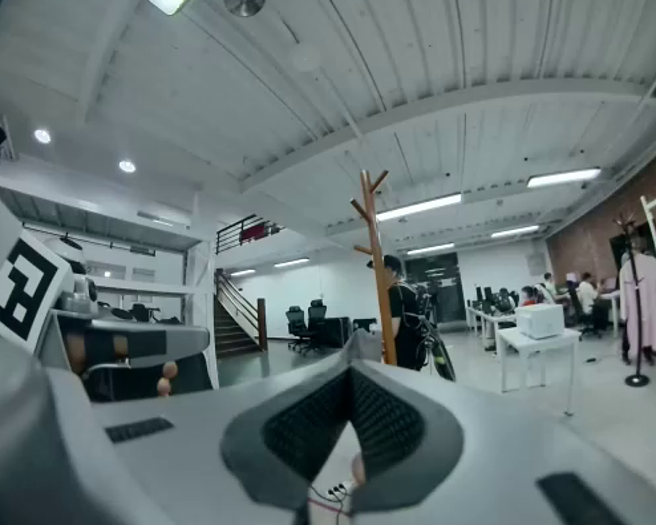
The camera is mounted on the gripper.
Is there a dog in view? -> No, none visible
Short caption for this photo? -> Wide-angle gripper view of an office
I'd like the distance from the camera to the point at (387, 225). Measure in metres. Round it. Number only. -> 3.9
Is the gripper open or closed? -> The gripper looks closed, with its finger tips meeting.
